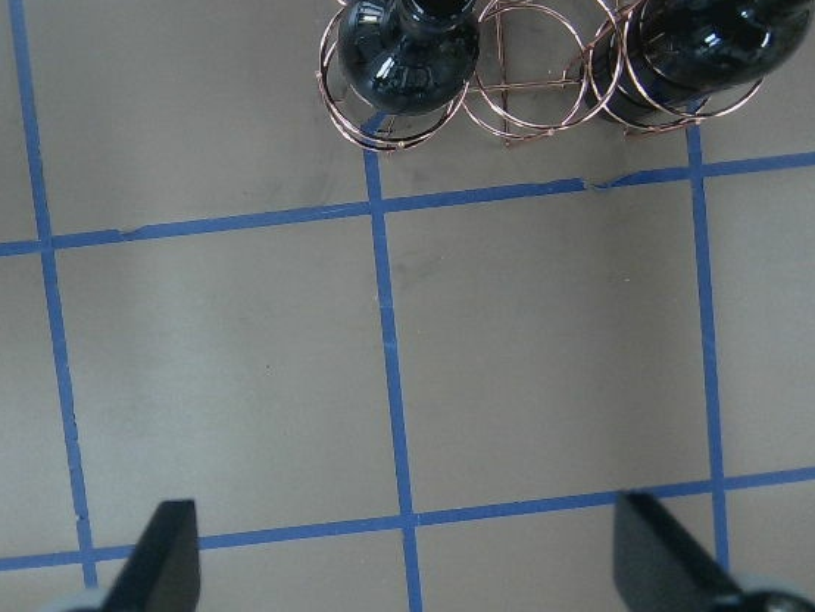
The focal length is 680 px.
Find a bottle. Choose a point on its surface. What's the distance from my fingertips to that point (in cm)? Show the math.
Where the fingertips would meet: at (400, 505), depth ≈ 16.0 cm
Bottle: at (403, 8), depth ≈ 25.2 cm
Ahead = object depth − fingertip depth = 25.2 − 16.0 = 9.2 cm
Right of the fingertips ≈ 0.8 cm
Down from the fingertips ≈ -15.0 cm
Distance = √(ahead² + right² + down²) = √(9.2² + 0.8² + (-15.0)²) = 17.6 cm
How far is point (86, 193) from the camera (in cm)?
50.1
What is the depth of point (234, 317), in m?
0.51
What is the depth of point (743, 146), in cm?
50.4
